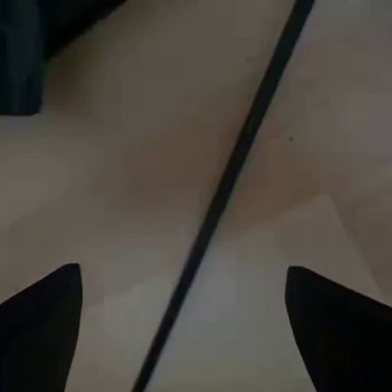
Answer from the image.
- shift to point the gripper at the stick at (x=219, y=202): 15 mm right and 13 mm up
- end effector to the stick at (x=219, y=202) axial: 29 mm
